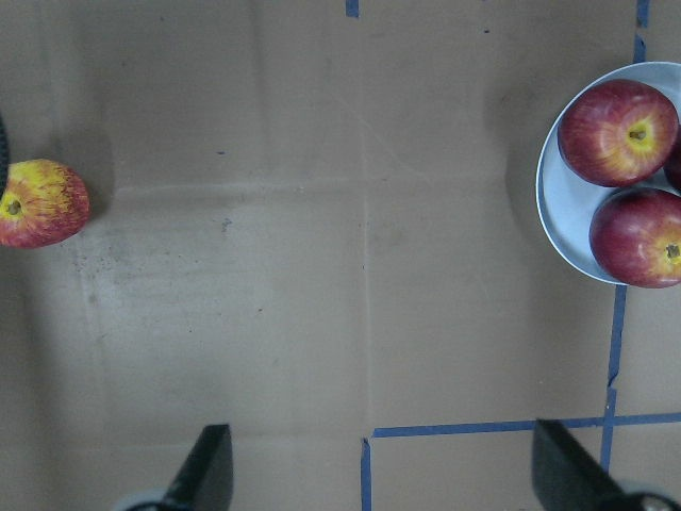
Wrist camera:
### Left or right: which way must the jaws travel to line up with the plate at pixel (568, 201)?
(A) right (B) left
A

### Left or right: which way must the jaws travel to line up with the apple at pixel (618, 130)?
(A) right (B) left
A

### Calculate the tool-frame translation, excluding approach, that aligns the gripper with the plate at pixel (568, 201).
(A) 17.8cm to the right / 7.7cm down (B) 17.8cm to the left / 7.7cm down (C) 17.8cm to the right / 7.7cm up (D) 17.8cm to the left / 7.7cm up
C

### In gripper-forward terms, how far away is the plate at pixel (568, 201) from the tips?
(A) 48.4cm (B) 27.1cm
B

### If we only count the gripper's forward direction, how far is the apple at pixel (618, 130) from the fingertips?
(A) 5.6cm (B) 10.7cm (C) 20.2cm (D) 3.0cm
C

